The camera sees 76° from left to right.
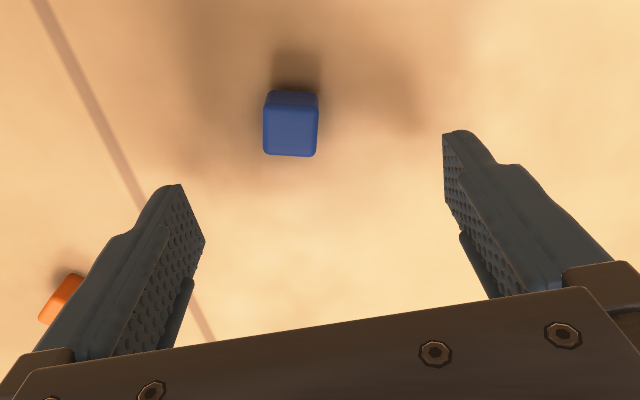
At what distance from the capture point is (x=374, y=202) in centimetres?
20.4

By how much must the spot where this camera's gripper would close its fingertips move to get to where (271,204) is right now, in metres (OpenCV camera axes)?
(-0.022, 0.006, 0.050)

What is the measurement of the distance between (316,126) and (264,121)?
2.0 centimetres

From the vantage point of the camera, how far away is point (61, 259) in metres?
0.22

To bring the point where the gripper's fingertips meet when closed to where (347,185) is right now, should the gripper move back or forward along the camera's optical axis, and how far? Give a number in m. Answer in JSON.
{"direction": "forward", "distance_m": 0.045}

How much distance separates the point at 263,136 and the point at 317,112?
0.02m

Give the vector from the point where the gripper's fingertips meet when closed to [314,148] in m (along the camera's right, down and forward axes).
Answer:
(0.000, -0.017, 0.011)

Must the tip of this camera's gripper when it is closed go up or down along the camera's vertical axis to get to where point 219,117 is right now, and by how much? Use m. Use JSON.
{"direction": "up", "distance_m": 0.033}

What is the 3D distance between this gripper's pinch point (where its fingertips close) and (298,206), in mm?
52

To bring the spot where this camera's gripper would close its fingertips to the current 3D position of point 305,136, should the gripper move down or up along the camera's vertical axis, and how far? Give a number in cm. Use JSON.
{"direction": "up", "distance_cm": 2.2}

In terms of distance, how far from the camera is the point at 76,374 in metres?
0.07

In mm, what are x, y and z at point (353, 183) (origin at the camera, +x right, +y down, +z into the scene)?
(16, -8, 198)

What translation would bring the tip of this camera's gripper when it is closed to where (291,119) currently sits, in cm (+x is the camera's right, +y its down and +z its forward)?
(-0.9, -2.8, 0.4)

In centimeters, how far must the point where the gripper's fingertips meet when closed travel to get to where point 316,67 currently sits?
5.4

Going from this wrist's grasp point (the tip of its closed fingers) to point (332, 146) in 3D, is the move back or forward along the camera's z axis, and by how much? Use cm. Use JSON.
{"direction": "forward", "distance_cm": 3.4}

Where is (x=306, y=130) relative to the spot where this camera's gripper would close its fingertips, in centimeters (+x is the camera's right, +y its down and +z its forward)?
(-0.4, -2.4, 0.6)

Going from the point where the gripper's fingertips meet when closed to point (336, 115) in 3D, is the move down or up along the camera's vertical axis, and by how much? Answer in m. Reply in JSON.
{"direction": "up", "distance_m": 0.034}

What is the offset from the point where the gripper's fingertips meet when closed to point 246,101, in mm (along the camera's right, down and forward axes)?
(-30, -39, 22)

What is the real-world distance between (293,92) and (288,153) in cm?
2.6

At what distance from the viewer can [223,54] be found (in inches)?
6.51
